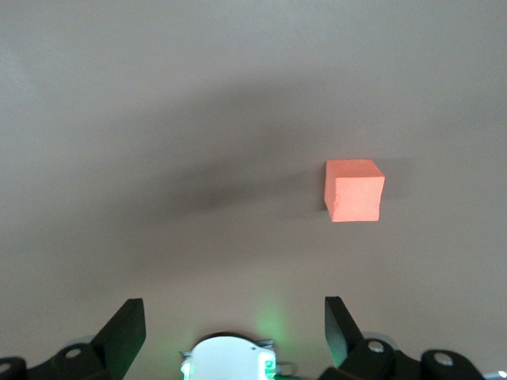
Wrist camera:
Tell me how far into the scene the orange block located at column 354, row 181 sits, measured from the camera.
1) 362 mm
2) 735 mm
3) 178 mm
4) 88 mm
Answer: 1) 362 mm
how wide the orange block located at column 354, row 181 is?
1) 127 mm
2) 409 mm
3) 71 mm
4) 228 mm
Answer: 3) 71 mm
